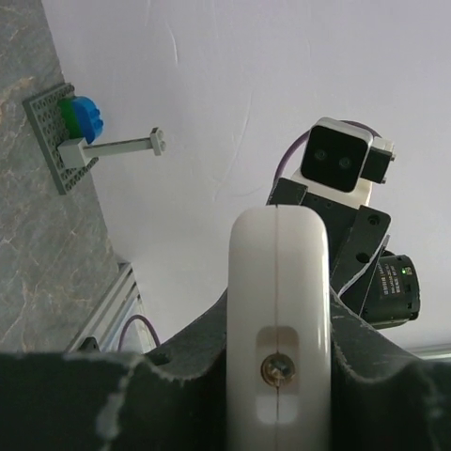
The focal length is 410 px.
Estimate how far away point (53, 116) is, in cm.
54.4
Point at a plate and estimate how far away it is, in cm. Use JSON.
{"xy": [60, 136], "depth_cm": 55.5}
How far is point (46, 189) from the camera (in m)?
0.529
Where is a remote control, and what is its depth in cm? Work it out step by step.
Pixel: (278, 272)
Opposite edges: (226, 327), (330, 327)
Size in pixels = 330 − 226 = 104 px
Real size ≈ 1.6 cm
Depth = focal length × real size / size in pixels = 410 × 1.6 / 104 = 6.3 cm
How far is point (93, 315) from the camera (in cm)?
61.4
